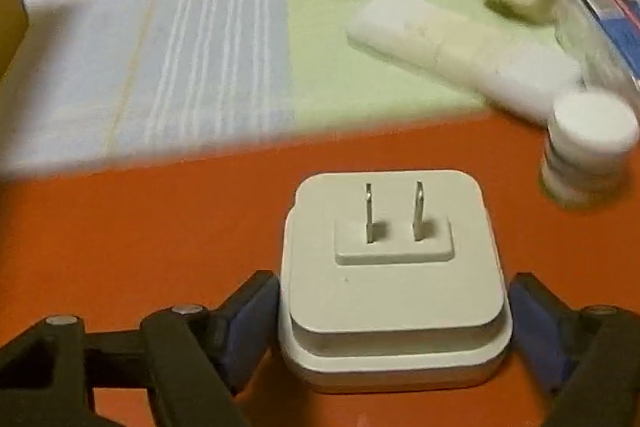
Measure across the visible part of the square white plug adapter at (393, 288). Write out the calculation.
Real size ≈ 6.1 cm
Endpoints: (390, 171), (396, 389)
Size in pixels = √((396 - 390)² + (389 - 171)²) = 218 px
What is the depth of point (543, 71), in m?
0.23
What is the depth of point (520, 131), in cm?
22.8
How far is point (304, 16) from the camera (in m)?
0.28
